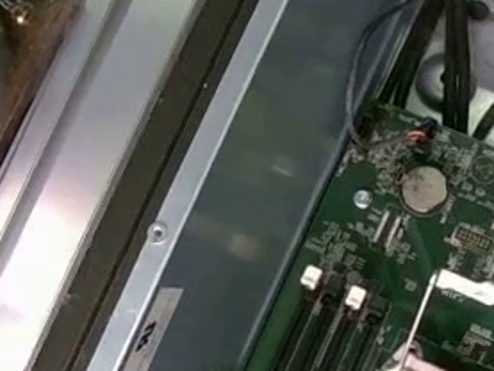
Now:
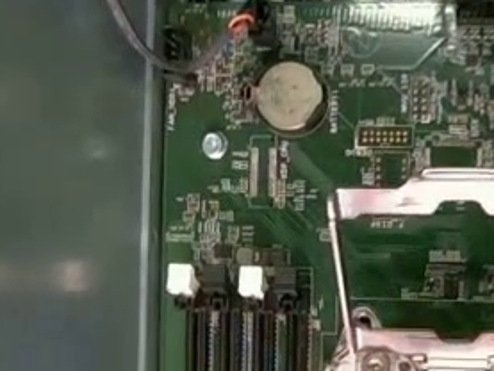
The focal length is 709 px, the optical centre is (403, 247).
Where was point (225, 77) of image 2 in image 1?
[387, 158]
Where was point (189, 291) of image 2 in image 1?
[313, 286]
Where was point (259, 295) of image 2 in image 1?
[356, 307]
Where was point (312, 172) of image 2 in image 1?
[418, 242]
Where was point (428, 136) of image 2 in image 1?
out of view
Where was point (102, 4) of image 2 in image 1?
[340, 93]
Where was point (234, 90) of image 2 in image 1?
[389, 169]
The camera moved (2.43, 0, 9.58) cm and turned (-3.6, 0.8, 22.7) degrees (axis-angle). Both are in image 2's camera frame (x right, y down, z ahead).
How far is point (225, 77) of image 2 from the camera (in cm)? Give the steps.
In image 1: (387, 158)
Lens distortion: small
Corrected for the turn = (387, 158) rotated by (3.6, -0.8, -22.7) degrees = (335, 129)
Parallax in x = 335 - 225 = 110 px
Pixels from centre = 335 - 403 = -68 px
Depth = (focal length * move right - pixels from centre * move ahead) / parallax = (709 * 2.43 - (-68) * 9.58) / 110 = (1722.87 - (-651.44)) / 110 = 2374.31 / 110 = 21.6 cm
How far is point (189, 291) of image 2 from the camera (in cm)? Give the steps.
In image 1: (313, 286)
Lens distortion: small
Corrected for the turn = (313, 286) rotated by (3.6, -0.8, -22.7) degrees = (317, 276)
Parallax in x = 317 - 189 = 128 px
Pixels from centre = 317 - 403 = -86 px
Depth = (focal length * move right - pixels from centre * move ahead) / parallax = (709 * 2.43 - (-86) * 9.58) / 128 = (1722.87 - (-823.88)) / 128 = 2546.75 / 128 = 19.9 cm
